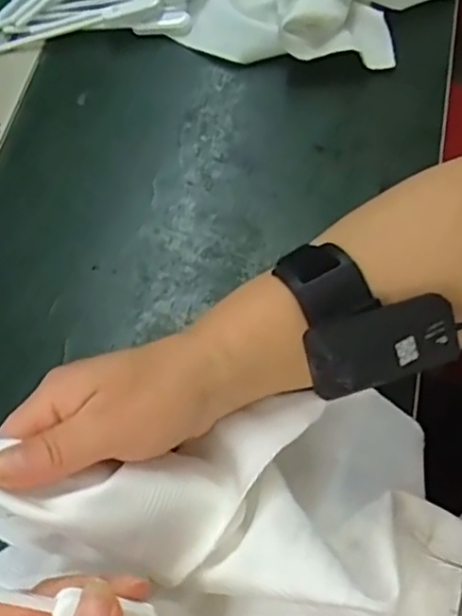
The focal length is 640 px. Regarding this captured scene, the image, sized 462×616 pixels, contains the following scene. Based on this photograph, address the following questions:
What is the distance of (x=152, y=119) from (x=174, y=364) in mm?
221

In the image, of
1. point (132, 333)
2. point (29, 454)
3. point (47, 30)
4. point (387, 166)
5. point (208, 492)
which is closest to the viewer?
point (29, 454)

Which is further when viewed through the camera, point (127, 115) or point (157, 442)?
point (127, 115)

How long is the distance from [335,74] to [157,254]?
0.180 m

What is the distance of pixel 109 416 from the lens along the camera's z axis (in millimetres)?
276

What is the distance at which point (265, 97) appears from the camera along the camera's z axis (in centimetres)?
44.3

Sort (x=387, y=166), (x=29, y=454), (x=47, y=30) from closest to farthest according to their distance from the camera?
(x=29, y=454), (x=387, y=166), (x=47, y=30)

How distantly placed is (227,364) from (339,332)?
5.4 cm

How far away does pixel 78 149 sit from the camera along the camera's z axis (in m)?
0.437

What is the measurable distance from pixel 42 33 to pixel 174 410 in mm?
339

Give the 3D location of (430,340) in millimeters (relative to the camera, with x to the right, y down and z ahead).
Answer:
(90, 14, 294)

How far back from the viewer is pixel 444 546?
13.05 inches

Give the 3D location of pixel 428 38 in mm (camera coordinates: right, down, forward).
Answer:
(143, -197, 463)

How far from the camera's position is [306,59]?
436mm

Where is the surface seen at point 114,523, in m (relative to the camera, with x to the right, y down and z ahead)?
(-0.051, 0.094, 0.280)

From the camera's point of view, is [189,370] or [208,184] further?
[208,184]

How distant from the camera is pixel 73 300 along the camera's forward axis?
1.291 ft

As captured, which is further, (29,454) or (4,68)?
(4,68)

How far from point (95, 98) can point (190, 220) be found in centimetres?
12.5

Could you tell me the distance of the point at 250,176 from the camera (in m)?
0.422

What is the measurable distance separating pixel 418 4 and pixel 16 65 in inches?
11.84

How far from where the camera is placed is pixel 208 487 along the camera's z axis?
30.3 cm

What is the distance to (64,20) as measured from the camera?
476 millimetres
